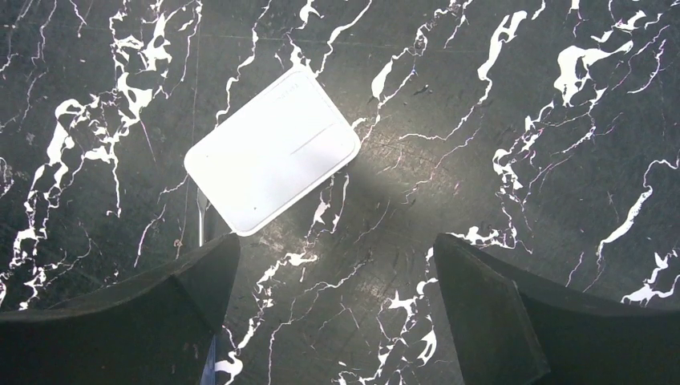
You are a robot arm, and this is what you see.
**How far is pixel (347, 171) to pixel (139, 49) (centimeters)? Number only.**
17.1

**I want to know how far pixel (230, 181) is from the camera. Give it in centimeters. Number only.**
22.7

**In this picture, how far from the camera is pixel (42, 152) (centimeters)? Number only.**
25.4

